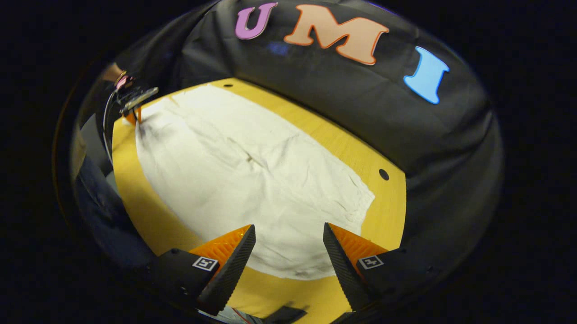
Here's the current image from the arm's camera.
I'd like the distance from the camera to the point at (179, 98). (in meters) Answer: 0.392m
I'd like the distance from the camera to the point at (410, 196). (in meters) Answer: 0.473m
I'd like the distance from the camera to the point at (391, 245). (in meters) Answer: 0.241m
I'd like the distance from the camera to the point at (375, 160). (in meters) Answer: 0.437m
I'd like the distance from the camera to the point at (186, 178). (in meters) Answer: 0.228m
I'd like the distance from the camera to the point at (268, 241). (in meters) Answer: 0.202m
